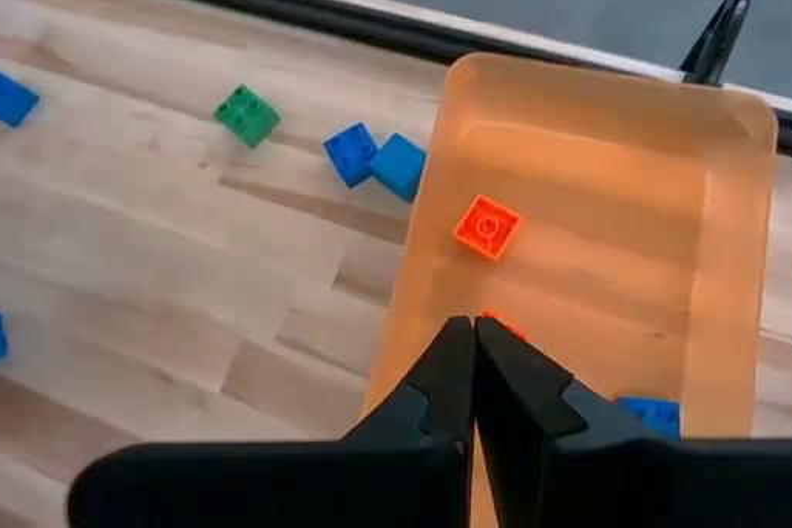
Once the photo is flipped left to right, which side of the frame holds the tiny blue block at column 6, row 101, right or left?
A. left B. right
B. right
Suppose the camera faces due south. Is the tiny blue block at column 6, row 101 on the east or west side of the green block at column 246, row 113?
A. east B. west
A. east
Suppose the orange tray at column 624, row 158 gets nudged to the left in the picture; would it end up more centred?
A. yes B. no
A. yes
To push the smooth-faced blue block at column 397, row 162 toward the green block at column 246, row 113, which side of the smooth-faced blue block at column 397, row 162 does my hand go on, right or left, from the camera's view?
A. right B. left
A. right
